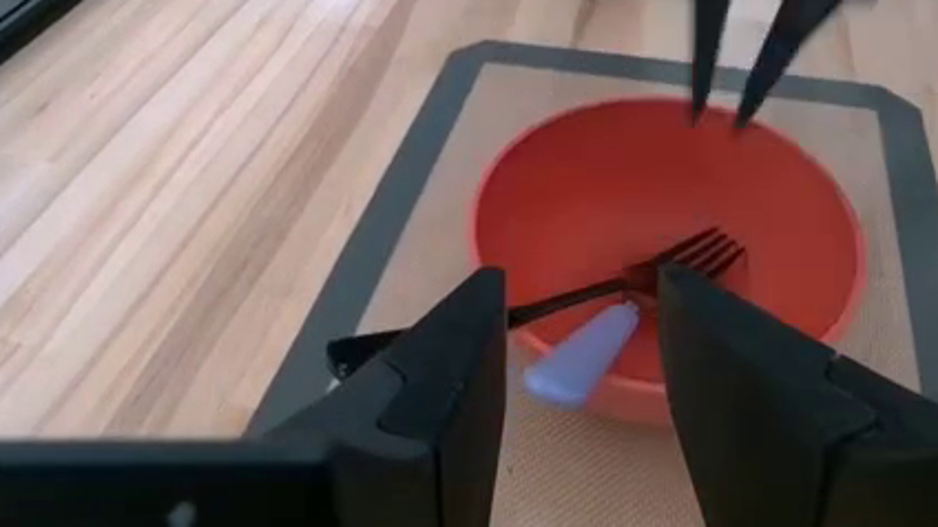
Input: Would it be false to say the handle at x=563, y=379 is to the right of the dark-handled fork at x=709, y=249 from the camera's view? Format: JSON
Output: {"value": "yes"}
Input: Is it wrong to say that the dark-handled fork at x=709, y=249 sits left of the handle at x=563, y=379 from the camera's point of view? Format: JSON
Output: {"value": "yes"}
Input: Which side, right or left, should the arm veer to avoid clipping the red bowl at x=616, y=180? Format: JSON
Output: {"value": "left"}
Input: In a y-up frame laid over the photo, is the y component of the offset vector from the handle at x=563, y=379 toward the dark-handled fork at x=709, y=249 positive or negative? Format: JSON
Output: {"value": "positive"}
